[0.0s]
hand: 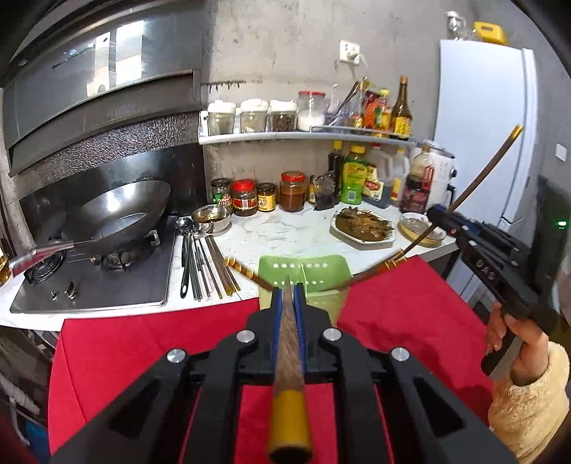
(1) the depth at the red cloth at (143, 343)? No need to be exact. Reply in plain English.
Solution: That's 326mm.
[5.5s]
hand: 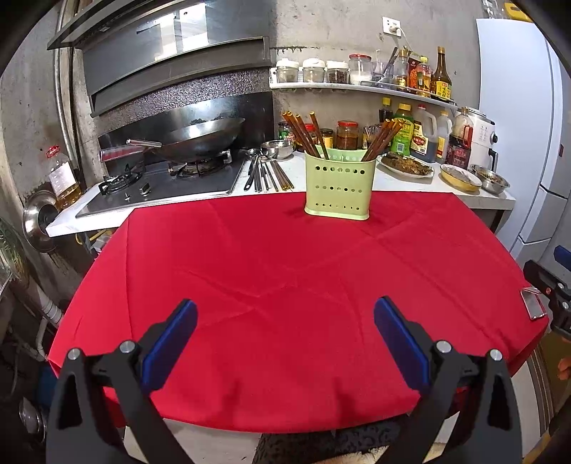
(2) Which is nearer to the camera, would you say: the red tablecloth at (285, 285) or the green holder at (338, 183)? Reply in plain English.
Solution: The red tablecloth.
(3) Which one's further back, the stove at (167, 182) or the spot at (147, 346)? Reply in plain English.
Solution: The stove at (167, 182) is the farther one.
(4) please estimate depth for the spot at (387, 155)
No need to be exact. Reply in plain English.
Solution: The camera is 702mm from the spot at (387, 155).
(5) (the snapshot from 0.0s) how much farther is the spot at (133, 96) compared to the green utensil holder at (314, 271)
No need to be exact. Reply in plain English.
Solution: It's 58mm deeper.
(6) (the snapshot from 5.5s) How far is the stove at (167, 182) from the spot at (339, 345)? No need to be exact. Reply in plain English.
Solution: Somewhere around 724mm.
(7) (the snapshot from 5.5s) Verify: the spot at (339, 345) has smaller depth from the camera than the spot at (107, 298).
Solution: yes
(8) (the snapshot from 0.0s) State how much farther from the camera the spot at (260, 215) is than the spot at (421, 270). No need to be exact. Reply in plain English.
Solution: Roughly 238mm farther from the camera.
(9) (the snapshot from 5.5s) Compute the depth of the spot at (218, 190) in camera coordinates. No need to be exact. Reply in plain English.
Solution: Depth: 587mm.
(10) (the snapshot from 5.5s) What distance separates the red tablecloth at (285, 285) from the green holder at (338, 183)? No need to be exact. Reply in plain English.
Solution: roughly 225mm
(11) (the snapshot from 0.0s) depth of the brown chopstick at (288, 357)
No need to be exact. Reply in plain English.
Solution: 73mm, roughly.
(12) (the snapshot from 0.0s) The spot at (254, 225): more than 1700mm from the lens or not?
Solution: no
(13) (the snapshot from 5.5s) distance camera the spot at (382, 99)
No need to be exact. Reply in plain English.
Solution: It's 737mm away.
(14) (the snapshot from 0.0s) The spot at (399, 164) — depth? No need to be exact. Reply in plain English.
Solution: Its depth is about 800mm.
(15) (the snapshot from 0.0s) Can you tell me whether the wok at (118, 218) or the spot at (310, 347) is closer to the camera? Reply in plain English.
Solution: The spot at (310, 347) is in front.
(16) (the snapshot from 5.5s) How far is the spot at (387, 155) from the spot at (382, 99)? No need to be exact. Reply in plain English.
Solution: Approximately 300mm.
